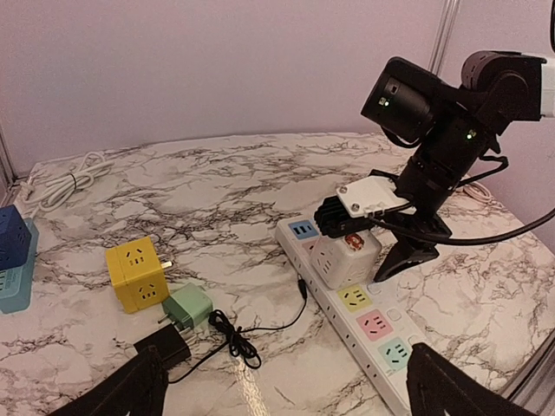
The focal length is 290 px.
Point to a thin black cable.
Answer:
[230, 338]

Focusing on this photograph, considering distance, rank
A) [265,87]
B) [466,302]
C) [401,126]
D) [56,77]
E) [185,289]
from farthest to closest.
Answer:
[265,87] > [56,77] > [466,302] > [185,289] > [401,126]

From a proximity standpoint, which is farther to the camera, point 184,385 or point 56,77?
point 56,77

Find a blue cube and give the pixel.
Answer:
[13,238]

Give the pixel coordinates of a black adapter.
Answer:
(162,347)

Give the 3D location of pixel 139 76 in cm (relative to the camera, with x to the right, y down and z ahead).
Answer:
(-30.4, -29.0, 52.3)

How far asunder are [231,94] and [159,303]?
1.629 feet

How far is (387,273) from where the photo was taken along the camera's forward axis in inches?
12.26

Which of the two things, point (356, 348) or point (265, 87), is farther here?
point (265, 87)

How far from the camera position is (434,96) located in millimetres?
223

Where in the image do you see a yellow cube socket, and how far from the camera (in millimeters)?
(136, 274), 277 millimeters

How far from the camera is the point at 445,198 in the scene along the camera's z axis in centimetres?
26.9

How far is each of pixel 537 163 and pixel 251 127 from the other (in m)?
0.747

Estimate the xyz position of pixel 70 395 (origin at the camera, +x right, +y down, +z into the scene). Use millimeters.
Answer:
(-218, 187, 206)

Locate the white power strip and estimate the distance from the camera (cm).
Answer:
(381, 329), 29.4 cm

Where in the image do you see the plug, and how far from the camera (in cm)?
(347,256), 29.5 cm

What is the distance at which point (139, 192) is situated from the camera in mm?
478

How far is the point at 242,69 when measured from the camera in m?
0.605

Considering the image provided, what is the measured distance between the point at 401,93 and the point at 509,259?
0.454 meters

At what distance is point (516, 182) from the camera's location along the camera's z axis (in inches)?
24.00

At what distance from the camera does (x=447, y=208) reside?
56.1 centimetres

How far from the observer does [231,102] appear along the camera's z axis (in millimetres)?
645

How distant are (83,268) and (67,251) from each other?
0.166ft
